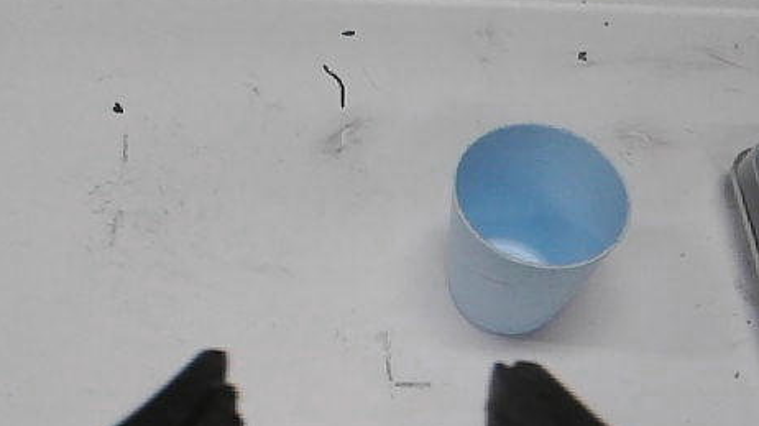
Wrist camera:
**check: width of the cup at <539, 211> < 56 mm?
A: No
B: Yes**
A

**Work out how far the cup at <539, 211> is from the camera's viewpoint.
A: 86 mm
B: 240 mm
C: 401 mm
D: 143 mm**
C

